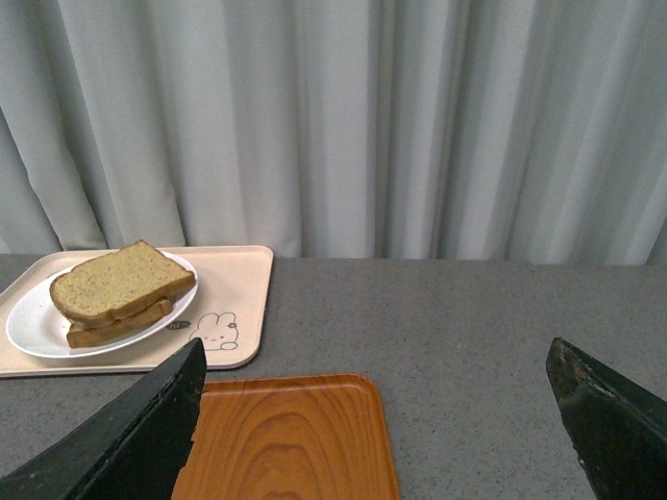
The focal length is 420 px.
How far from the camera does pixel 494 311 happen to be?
569mm

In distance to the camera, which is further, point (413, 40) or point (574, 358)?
point (413, 40)

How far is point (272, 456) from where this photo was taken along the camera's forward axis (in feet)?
1.250

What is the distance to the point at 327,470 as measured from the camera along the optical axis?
0.368m

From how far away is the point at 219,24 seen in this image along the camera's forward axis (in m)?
0.507

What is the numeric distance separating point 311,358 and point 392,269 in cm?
23.7

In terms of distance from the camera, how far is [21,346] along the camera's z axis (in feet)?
1.592

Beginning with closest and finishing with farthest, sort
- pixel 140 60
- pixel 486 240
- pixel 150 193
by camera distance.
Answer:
pixel 140 60
pixel 150 193
pixel 486 240

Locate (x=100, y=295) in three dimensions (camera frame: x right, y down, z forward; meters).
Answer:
(-0.278, 0.048, 0.490)

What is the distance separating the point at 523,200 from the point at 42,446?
0.710 meters

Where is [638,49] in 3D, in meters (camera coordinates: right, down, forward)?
(0.394, -0.267, 0.533)

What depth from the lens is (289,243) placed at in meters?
0.689

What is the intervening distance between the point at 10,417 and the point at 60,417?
0.170 feet

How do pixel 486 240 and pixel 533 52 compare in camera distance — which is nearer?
pixel 533 52

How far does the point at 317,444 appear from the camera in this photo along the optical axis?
0.391 metres

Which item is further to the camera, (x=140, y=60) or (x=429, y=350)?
(x=140, y=60)

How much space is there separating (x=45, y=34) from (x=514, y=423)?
726 mm

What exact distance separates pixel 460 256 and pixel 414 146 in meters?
0.213

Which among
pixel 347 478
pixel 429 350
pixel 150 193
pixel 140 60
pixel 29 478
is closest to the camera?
pixel 29 478

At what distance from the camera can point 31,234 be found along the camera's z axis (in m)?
0.678

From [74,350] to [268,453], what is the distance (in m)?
0.280

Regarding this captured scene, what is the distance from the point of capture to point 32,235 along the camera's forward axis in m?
0.679

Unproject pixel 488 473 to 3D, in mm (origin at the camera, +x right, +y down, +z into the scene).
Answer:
(138, 196, 368)
